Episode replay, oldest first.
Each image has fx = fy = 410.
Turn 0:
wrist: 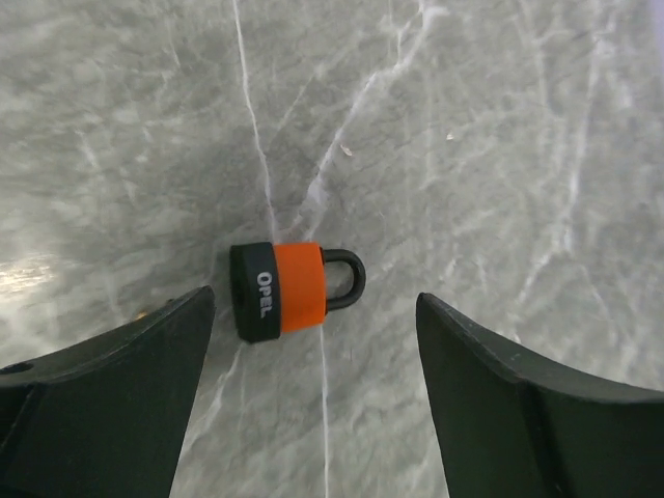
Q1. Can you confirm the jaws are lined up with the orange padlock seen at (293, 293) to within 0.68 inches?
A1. No.

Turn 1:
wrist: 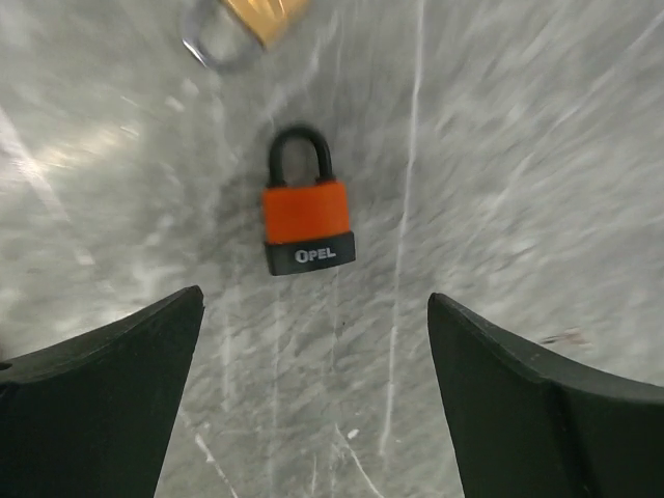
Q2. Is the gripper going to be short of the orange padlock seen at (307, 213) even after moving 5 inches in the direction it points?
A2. No.

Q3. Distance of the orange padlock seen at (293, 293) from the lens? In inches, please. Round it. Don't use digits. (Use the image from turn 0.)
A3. Seven inches.

